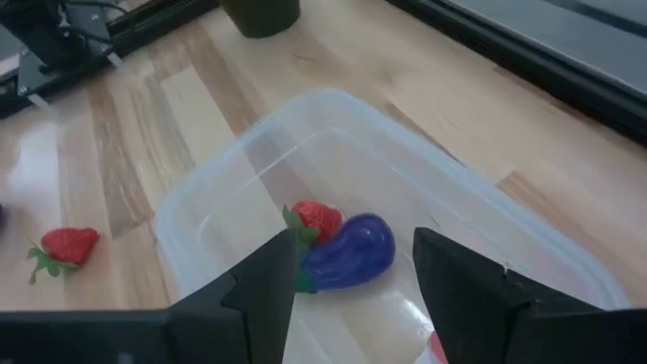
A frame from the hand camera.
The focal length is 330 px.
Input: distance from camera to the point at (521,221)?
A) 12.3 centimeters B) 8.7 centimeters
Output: A)
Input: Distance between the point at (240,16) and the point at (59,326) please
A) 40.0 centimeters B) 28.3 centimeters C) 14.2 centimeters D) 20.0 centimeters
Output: A)
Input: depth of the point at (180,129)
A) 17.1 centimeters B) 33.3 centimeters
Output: B)
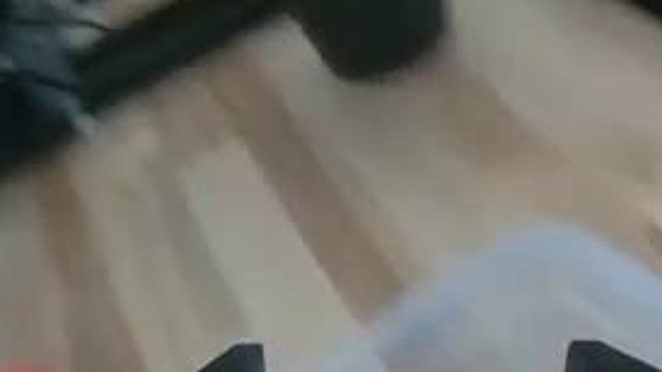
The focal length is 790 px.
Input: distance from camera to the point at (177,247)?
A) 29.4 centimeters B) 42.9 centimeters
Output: B)
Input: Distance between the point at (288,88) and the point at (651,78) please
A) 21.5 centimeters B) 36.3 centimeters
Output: A)
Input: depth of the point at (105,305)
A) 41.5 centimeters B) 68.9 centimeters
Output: A)
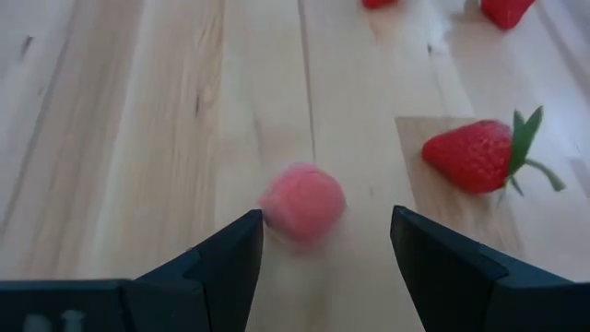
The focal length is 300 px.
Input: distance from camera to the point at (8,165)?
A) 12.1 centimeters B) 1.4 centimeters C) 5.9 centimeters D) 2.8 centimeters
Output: A)
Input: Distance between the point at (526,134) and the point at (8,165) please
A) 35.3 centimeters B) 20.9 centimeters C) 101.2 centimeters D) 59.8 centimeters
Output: B)
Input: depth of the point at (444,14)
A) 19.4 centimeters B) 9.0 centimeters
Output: A)
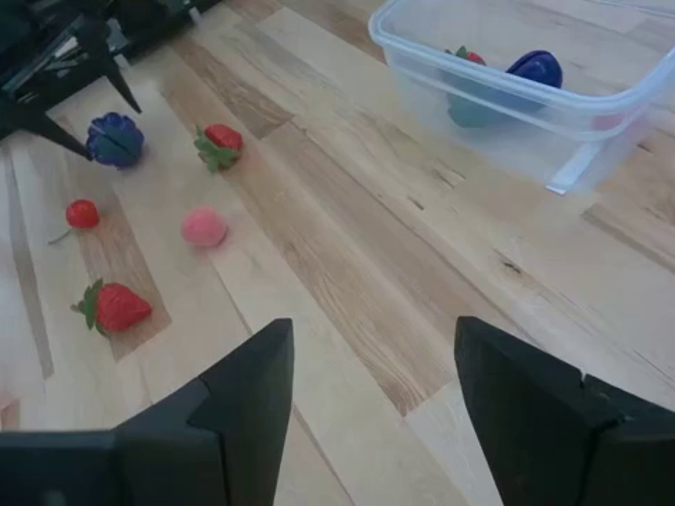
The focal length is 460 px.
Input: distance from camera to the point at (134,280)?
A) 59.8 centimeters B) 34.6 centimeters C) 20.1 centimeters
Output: B)
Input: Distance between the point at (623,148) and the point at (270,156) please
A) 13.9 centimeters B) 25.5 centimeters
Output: B)
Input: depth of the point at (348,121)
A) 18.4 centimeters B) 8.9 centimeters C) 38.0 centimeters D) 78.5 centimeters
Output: C)
